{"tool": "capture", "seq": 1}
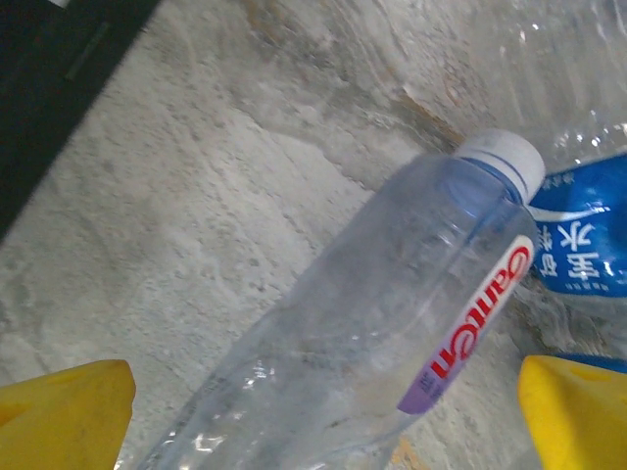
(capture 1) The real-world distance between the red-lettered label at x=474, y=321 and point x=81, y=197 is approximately 13 cm.
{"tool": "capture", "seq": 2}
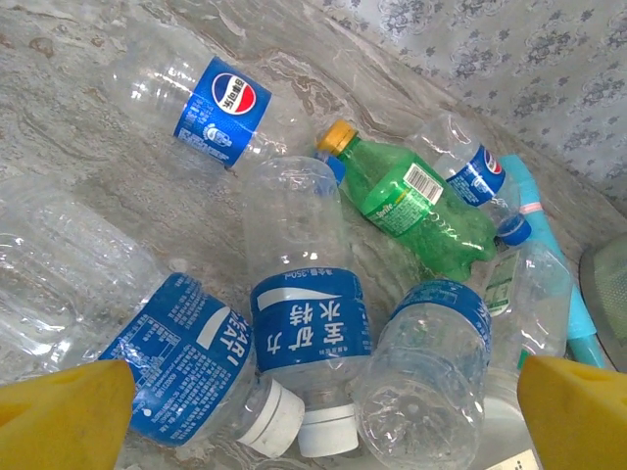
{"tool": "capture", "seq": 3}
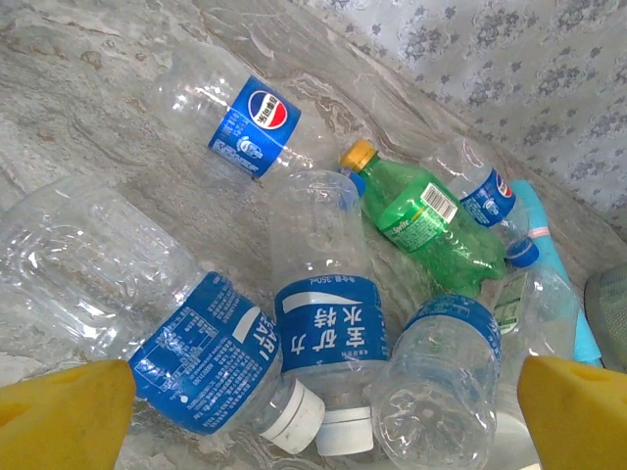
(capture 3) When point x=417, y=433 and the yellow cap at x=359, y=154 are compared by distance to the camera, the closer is point x=417, y=433.
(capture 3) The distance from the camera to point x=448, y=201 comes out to 30 cm.
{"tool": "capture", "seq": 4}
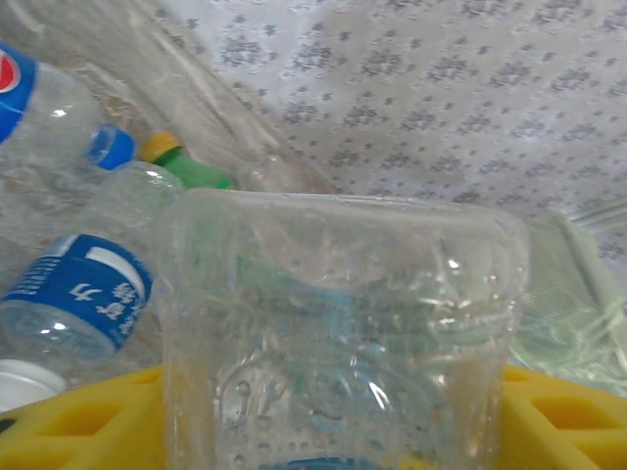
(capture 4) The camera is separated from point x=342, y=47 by 46 cm.
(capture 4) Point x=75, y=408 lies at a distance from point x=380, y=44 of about 48 cm.
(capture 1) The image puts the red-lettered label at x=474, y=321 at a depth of 11 cm.
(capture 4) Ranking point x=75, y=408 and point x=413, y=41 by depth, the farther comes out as point x=413, y=41.
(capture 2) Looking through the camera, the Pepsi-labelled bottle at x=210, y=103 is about 22 cm away.
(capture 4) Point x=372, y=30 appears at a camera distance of 44 cm.
